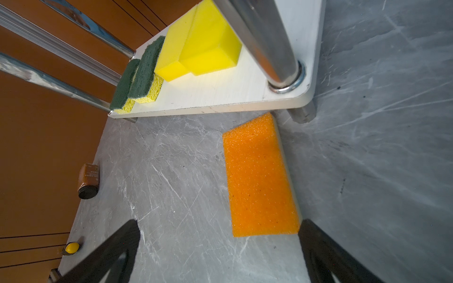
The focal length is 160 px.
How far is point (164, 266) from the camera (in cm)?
23.6
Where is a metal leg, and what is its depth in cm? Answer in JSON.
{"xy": [302, 115], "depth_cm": 16.1}
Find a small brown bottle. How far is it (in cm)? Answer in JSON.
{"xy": [88, 176], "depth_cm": 49.4}
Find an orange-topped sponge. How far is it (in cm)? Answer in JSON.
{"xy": [265, 209], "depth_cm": 15.4}
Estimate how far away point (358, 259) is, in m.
0.120
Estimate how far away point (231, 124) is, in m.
0.239
